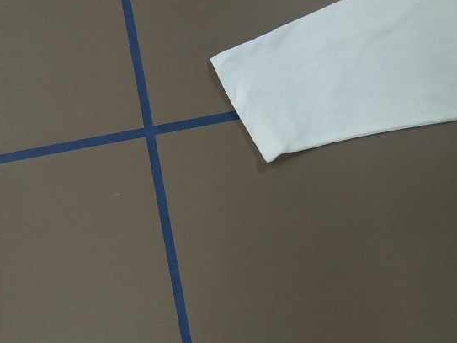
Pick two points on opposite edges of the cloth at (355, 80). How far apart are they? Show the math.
Actual size ≈ 14.8 cm
Edges: (338, 1), (367, 134)
Size in the image = √((367 - 338)² + (134 - 1)²) = 136 px
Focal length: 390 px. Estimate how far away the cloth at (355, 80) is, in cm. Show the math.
Depth = focal length × actual size / size in the image = 390 × 14.8 / 136 = 42.4 cm
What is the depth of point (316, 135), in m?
0.414
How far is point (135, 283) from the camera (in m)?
0.409
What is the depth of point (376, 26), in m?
0.422
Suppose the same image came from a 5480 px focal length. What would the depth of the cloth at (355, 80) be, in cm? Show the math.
Depth = focal length × actual size / size in the image = 5480 × 14.8 / 136 = 596.4 cm
